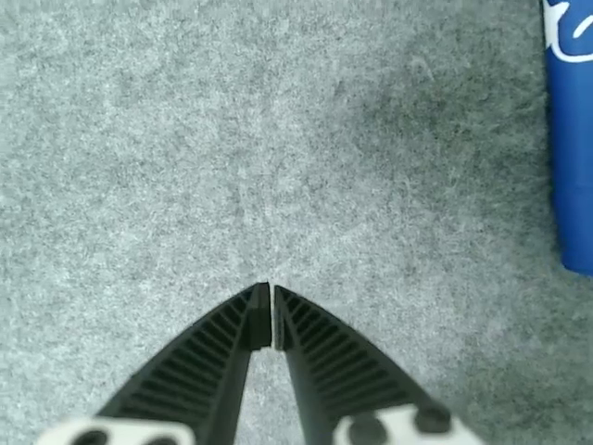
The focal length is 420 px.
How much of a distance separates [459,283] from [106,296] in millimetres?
194

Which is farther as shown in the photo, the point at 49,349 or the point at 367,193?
the point at 49,349

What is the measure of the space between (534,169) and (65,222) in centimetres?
24.9

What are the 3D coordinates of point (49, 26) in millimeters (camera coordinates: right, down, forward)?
(-131, -105, 223)

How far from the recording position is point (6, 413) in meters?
0.257

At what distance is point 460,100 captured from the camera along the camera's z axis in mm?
205

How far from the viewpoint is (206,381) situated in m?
0.090

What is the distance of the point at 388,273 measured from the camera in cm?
21.9

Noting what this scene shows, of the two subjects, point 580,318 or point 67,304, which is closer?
point 580,318

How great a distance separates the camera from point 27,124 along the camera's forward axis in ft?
0.756

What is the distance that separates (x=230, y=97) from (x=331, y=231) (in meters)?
0.087

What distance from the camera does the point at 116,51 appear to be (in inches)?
8.66

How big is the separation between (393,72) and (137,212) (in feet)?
0.502

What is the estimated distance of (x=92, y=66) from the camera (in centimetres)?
22.2

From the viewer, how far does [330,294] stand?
0.224 meters

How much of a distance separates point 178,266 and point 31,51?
0.461 ft

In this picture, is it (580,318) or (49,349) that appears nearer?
(580,318)

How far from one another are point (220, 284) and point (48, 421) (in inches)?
5.57

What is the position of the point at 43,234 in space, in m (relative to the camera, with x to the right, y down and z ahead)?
(-0.143, 0.006, 0.238)

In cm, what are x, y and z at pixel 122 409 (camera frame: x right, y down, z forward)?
(-3.3, 3.5, 8.0)

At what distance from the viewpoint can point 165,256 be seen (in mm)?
232
